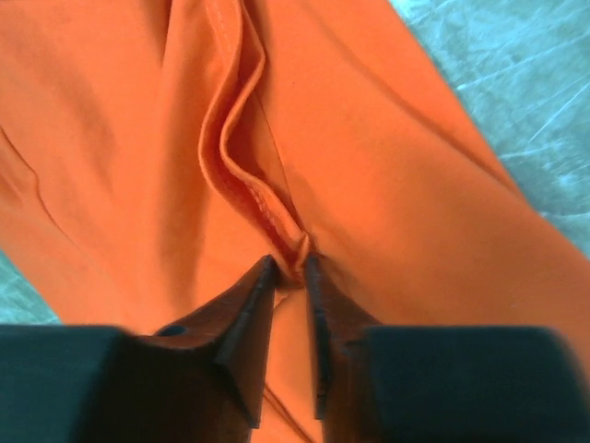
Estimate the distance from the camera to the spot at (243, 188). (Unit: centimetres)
15.1cm
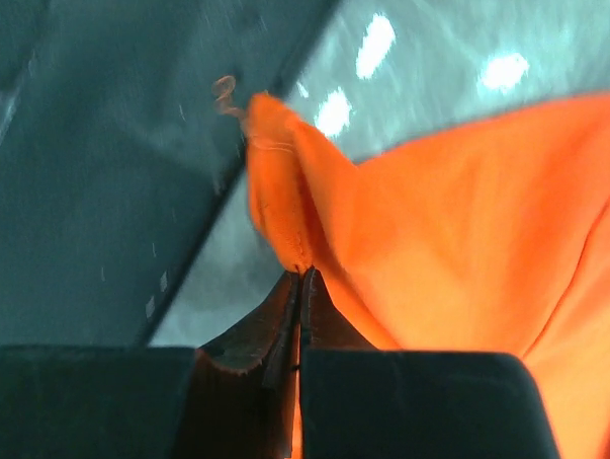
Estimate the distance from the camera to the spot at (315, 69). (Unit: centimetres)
13.3cm
